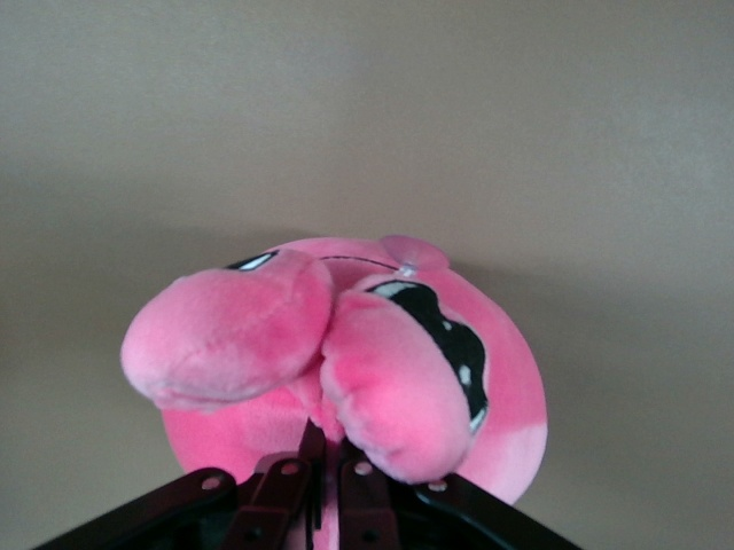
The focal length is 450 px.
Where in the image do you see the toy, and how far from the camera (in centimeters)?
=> (344, 344), 12.5 cm
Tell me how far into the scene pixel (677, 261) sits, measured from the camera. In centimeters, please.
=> 26.2 cm.
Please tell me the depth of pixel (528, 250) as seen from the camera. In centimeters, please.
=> 26.3 cm.
